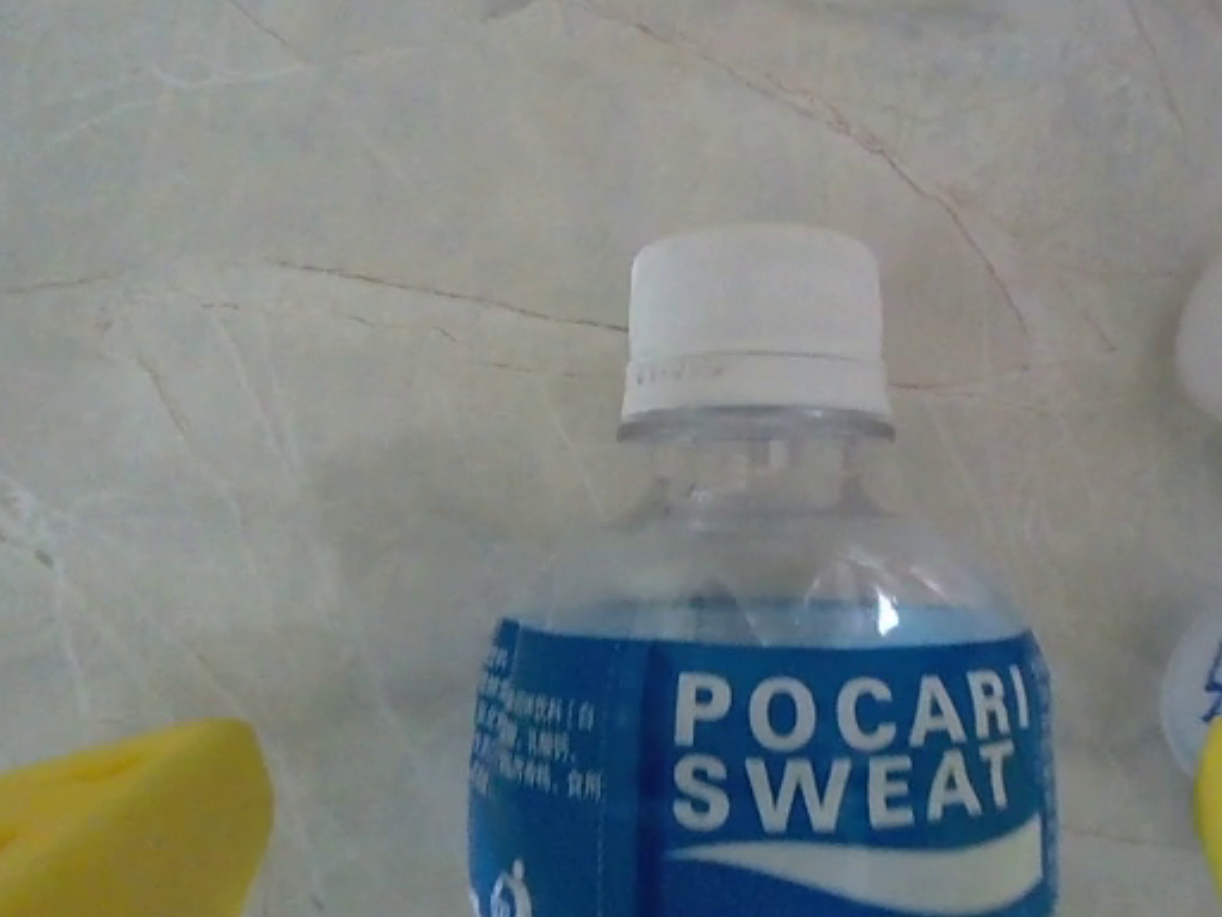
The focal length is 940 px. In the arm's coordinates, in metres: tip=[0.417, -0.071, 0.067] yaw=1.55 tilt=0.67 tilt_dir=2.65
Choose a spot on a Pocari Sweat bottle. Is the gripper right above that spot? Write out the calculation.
Pocari Sweat bottle: pixel (761, 794)
Going straight down, the gripper lands at: (730, 769)
Gap right in the image ≈ -0.003 m
Gap up in the image ≈ 0.001 m
Image right, in the arm's axes = (cos(yaw), sin(yaw)) = (cos(1.55), sin(1.55)) = (0.021, 1.000)
Image up, in the arm's axes = (-sin(yaw), cos(yaw)) = (-1.000, 0.021)
Move = gap right · image right + gap up · image up = -0.003 · (0.021, 1.000) + 0.001 · (-1.000, 0.021) = (-0.001, -0.003) m
Target = tip + move = (0.417, -0.071) + (-0.001, -0.003) = (0.416, -0.074) m
Length of the move = √((-0.001)² + (-0.003)²) = 0.003 m
Lined up (within 0.02 m)? 0.003 < 0.02, so yes
